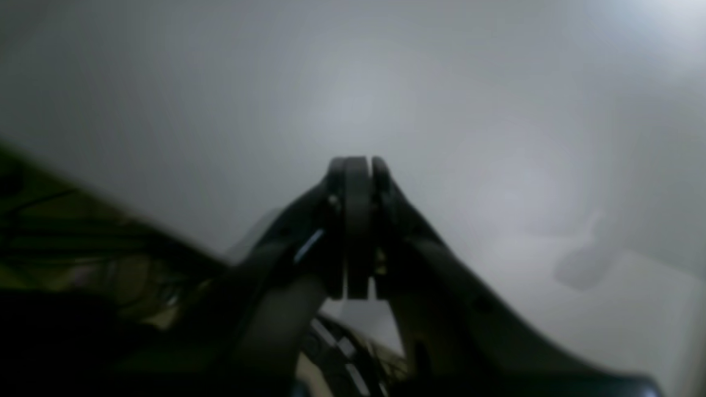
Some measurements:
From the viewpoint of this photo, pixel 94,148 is 20.0 cm away.
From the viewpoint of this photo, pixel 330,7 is 19.9 cm away.
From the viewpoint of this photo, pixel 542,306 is 16.4 cm away.
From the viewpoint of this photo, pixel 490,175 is 17.6 cm away.
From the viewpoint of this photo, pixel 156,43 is 20.7 cm away.
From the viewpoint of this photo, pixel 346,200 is 10.0 cm away.
